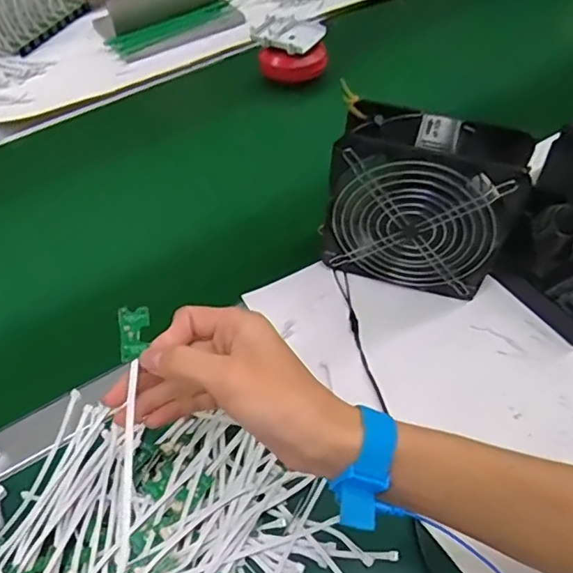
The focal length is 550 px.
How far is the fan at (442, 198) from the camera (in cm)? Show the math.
Opposite edges: (330, 159), (527, 200)
Physical size ~ 18.0 cm
Size in pixels = sqrt((527 - 330)**2 + (200 - 159)**2) = 201 px
Depth = focal length * physical size / size in pixels = 550 * 18.0 / 201 = 49.3 cm
